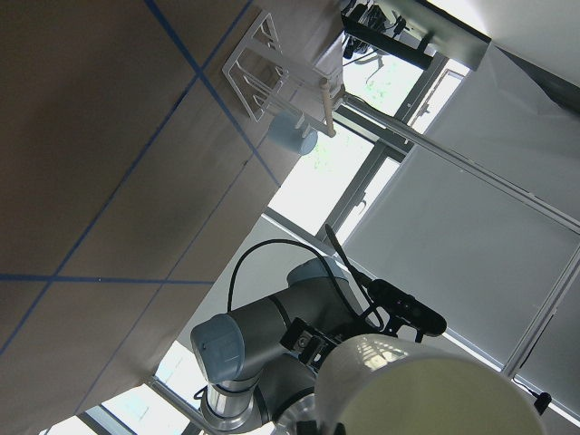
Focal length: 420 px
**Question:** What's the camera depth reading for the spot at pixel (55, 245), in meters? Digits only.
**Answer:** 0.604

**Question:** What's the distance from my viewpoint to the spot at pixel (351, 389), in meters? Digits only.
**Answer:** 0.170

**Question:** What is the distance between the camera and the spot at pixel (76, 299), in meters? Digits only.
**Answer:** 0.735

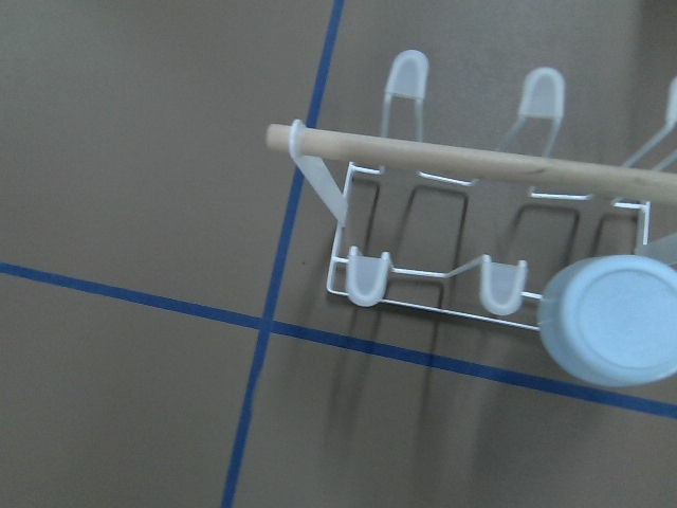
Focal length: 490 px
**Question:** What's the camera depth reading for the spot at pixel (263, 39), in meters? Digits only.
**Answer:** 0.453

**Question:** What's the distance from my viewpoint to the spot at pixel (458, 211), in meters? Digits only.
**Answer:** 0.395

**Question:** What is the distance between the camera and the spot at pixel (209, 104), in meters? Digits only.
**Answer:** 0.450

